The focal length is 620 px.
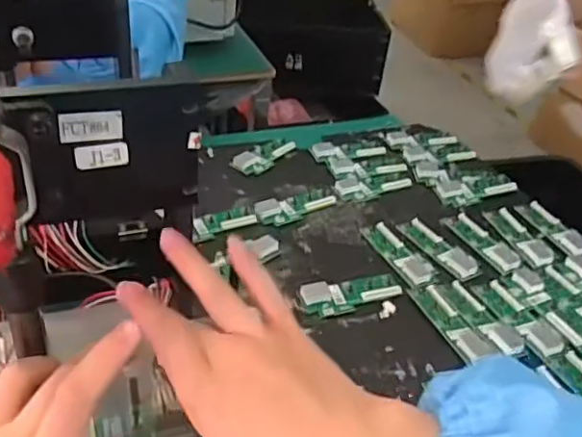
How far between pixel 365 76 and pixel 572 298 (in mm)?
1486

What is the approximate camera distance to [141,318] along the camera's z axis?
0.313m

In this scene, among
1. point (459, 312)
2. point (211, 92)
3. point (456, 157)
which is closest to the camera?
point (459, 312)

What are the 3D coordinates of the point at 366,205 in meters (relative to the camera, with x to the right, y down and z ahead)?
(0.087, -0.015, 0.722)

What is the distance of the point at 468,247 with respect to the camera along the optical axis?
2.197 feet

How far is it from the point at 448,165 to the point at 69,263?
1.639ft

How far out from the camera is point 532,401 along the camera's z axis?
263 millimetres

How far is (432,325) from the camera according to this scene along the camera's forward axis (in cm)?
56.4

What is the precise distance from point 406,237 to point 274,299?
1.217 ft

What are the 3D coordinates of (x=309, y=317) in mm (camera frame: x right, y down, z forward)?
(16, 90, 562)

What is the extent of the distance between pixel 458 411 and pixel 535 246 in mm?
440

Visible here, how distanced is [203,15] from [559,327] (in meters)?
1.039

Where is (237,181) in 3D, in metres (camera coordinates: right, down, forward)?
(-0.065, -0.044, 0.736)

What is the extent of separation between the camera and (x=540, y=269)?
2.124ft

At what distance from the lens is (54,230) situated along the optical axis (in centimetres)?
50.5

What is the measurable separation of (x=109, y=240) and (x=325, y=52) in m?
1.624

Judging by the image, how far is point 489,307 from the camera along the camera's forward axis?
591 mm

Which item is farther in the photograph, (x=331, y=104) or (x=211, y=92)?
(x=331, y=104)

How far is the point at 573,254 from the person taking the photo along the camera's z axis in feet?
2.184

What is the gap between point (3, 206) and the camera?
0.660 feet

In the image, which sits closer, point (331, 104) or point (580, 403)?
point (580, 403)

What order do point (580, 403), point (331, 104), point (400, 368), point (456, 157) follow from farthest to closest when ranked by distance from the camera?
point (331, 104), point (456, 157), point (400, 368), point (580, 403)

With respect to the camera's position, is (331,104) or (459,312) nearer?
(459,312)
